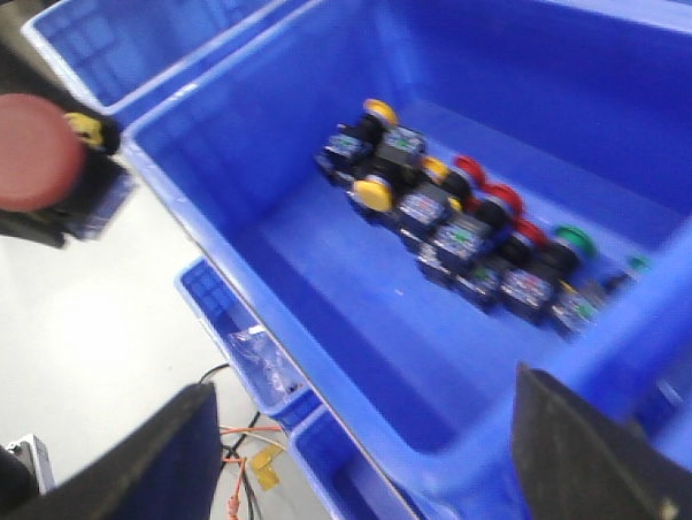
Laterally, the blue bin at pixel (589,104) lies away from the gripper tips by 18cm right.
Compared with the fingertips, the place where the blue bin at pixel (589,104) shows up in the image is higher.
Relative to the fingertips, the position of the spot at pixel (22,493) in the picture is lower.
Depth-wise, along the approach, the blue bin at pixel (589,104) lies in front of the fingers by 38cm.
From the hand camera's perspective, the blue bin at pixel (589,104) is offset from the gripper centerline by 3cm up.
